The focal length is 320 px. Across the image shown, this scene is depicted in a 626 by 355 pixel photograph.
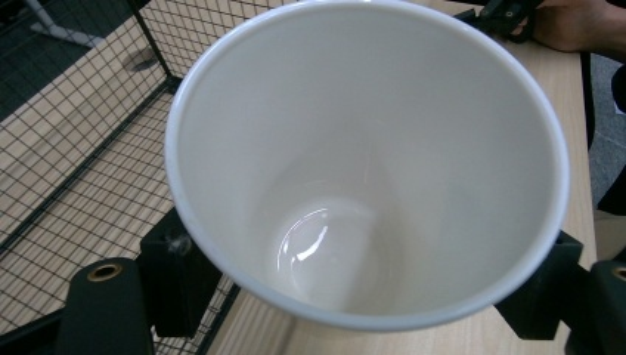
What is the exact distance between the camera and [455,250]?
0.074 m

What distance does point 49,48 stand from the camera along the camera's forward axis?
150.6 cm

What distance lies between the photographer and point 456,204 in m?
0.078

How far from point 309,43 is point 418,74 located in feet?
0.081

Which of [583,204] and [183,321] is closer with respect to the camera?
[183,321]

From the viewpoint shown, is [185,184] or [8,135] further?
[8,135]

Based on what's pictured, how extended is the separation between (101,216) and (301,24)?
30.2 centimetres

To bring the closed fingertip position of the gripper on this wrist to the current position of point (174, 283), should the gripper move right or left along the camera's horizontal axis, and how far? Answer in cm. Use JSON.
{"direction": "left", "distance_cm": 3.9}

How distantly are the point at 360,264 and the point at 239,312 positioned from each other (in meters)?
0.141

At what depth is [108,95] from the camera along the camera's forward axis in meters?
0.382

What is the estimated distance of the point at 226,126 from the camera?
0.221 ft

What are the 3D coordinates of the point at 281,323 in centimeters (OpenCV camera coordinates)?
(-2.3, 10.5, 23.1)

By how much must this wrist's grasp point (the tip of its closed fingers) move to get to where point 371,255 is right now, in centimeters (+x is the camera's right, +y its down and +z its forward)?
(1.6, 2.6, 2.5)

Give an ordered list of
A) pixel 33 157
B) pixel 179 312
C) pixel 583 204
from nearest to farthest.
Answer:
pixel 179 312 < pixel 583 204 < pixel 33 157

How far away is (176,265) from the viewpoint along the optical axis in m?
0.067

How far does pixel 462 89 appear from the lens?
0.066 metres

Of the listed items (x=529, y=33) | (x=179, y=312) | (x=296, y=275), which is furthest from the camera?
(x=529, y=33)

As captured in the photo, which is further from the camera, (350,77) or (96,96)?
(96,96)

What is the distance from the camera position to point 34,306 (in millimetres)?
247

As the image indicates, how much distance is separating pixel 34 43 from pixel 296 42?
6.923 ft

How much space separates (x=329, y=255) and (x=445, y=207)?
0.070m

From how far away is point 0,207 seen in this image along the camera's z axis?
30.2 cm

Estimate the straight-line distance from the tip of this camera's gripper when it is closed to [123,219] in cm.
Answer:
25.0

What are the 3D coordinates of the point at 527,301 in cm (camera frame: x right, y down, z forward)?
(4.8, 2.7, 7.1)

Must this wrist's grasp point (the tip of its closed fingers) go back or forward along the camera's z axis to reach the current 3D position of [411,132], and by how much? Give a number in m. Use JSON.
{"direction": "back", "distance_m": 0.030}

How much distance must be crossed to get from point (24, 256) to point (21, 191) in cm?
7.6

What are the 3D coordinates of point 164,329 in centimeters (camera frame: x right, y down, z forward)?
(-3.3, 3.4, 7.1)
